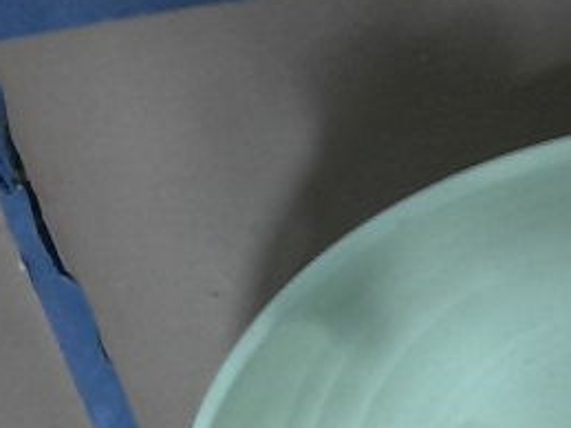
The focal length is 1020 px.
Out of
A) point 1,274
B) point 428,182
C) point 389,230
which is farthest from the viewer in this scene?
point 1,274

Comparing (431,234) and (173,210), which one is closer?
(431,234)

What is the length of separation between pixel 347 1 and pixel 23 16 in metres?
0.055

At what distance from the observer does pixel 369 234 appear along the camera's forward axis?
148mm

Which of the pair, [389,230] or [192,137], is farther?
[192,137]

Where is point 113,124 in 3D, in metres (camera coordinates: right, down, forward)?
(-0.029, -0.015, 0.184)

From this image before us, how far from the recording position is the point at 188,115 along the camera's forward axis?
0.180 meters

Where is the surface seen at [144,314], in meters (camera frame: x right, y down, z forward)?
(-0.027, 0.019, 0.201)

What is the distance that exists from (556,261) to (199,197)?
6.4cm

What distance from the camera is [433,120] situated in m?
0.167

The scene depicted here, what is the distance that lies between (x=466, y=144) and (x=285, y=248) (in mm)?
39

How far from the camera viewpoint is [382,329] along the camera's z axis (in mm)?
177

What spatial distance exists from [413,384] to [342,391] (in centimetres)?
1.3

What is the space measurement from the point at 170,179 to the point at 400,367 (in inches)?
2.07

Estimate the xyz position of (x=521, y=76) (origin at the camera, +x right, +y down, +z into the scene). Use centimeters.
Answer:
(3.7, -2.2, 15.9)

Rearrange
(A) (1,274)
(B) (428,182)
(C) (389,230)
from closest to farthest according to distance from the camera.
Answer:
(C) (389,230) < (B) (428,182) < (A) (1,274)

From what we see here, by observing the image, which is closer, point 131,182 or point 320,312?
point 320,312

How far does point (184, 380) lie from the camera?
0.675ft

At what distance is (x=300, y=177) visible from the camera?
0.178 metres

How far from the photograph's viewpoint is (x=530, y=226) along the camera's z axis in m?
0.160

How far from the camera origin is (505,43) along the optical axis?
15.8 centimetres

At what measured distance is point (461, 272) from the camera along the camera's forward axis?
16.8 cm

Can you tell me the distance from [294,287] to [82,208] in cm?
5.5
